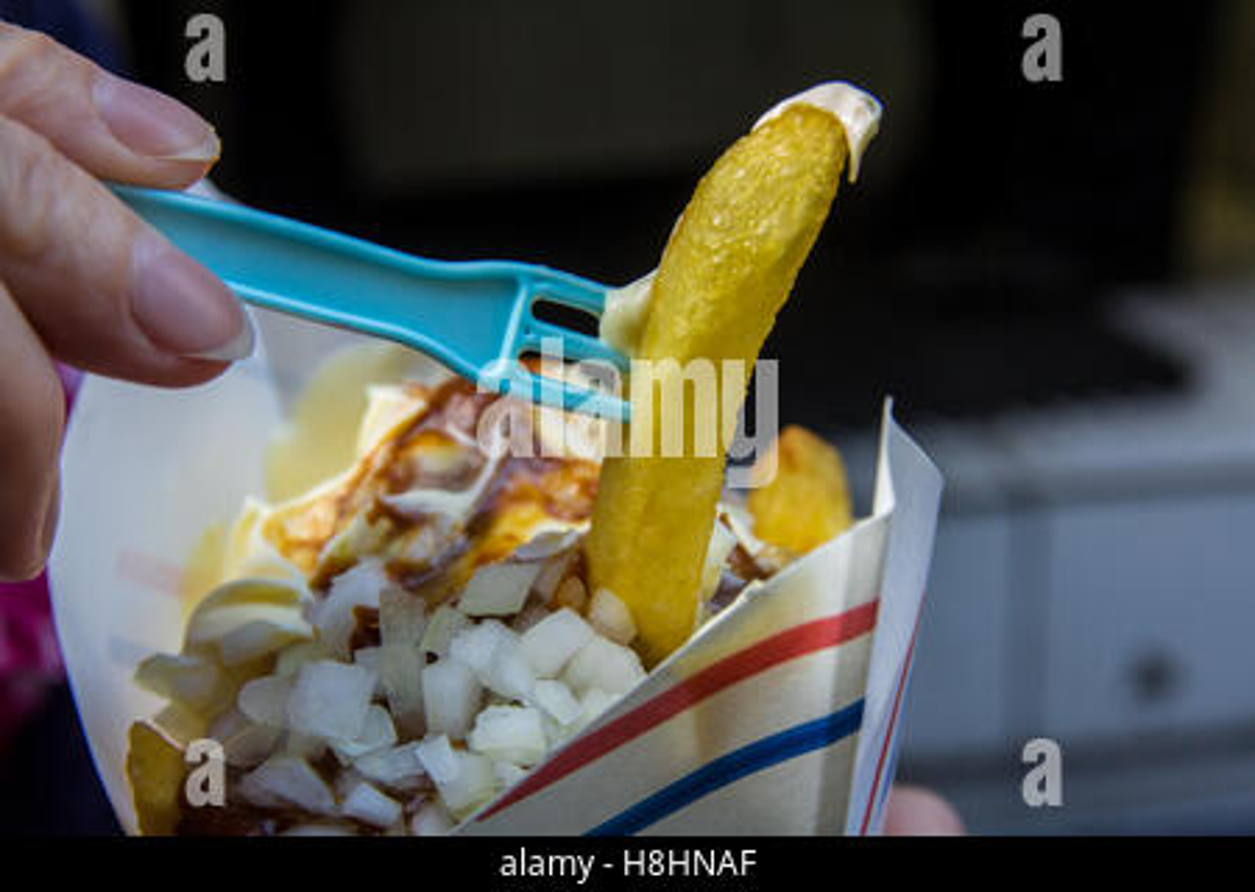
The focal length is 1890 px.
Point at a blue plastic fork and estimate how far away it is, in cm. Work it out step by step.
Location: (394, 294)
Edge pixels: (115, 188), (623, 366)
Apparent size = sqrt((623 - 115)^2 + (366 - 188)^2) = 538 px
Real size: about 6.8 cm
Depth = focal length * real size / apparent size = 1890 * 6.8 / 538 = 23.9 cm
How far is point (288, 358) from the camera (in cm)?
33.9
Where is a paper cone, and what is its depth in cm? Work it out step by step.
Location: (637, 759)
Edge pixels: (68, 517), (896, 717)
Apparent size = sqrt((896 - 68)^2 + (717 - 517)^2) = 852 px
Real size: about 11.0 cm
Depth = focal length * real size / apparent size = 1890 * 11.0 / 852 = 24.4 cm
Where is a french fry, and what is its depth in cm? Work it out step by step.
Location: (709, 321)
Edge pixels: (648, 662), (799, 104)
Apparent size = sqrt((799 - 648)^2 + (662 - 104)^2) = 578 px
Real size: about 7.4 cm
Depth = focal length * real size / apparent size = 1890 * 7.4 / 578 = 24.2 cm
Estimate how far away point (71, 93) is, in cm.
23.4
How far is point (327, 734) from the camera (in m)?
0.25
